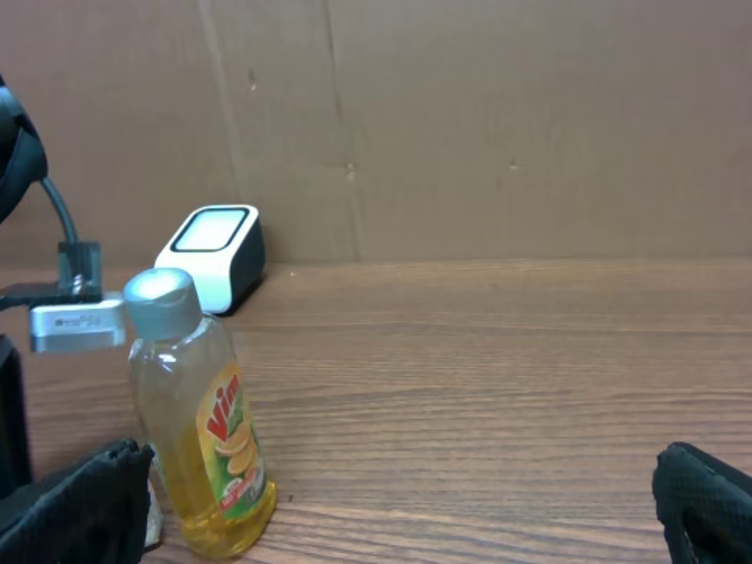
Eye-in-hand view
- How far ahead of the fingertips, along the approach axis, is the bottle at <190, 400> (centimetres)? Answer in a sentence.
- Looking down the gripper's axis, the fingertips are behind the bottle at <190, 400> by 12.8 centimetres.
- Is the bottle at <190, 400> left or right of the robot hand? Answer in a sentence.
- In this image, the bottle at <190, 400> sits on the gripper's left.
